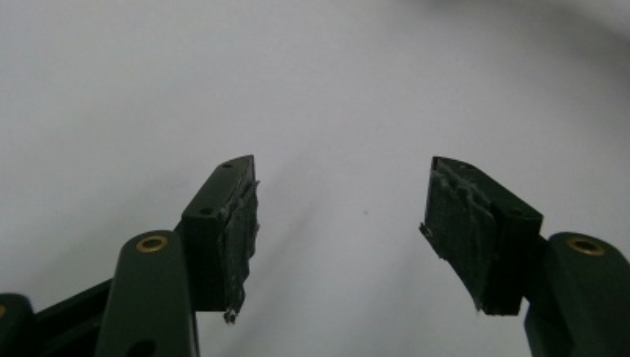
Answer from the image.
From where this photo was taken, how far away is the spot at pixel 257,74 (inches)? 7.8 in
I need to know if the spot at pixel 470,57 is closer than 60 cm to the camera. yes
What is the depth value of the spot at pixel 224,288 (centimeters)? 7.5 cm
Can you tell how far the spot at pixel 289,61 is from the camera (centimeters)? 20.8 cm
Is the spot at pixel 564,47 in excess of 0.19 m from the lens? yes
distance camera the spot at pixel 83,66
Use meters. 0.175 m
